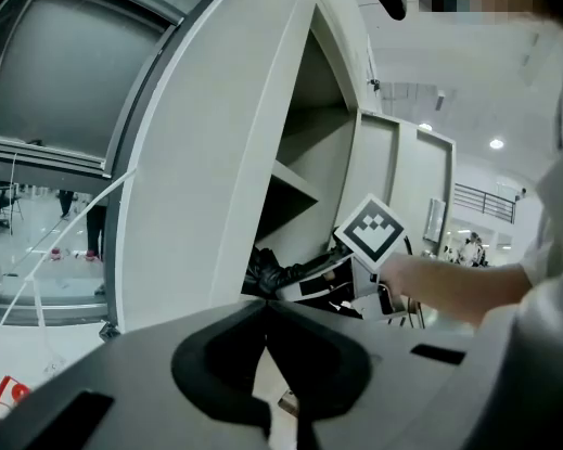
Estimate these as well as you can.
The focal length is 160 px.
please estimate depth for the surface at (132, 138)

The depth is 427 millimetres.

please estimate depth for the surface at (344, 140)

The depth is 341 millimetres.

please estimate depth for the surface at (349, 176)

The depth is 332 millimetres.

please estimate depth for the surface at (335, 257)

The depth is 214 millimetres.

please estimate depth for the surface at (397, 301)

The depth is 194 millimetres.

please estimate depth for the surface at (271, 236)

The depth is 427 millimetres.

